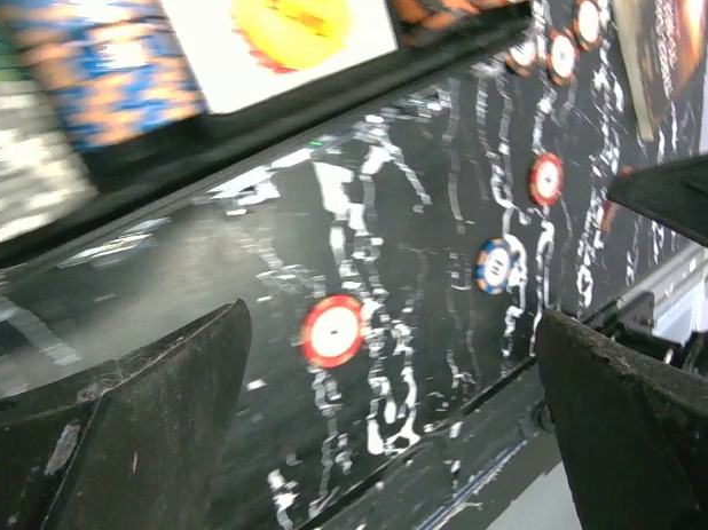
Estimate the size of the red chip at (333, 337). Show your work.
True size ≈ 3.9 cm
Endpoints: (333, 295), (333, 366)
Size in pixels = 366 - 295 = 71 px
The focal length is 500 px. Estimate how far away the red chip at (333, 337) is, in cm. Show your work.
Depth = focal length · true size / size in pixels = 500 · 3.9 / 71 = 27.5 cm
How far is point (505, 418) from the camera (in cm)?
40.6
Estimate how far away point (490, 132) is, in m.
0.325
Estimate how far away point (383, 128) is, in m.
0.265
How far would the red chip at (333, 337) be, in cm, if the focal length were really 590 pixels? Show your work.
Depth = focal length · true size / size in pixels = 590 · 3.9 / 71 = 32.4 cm
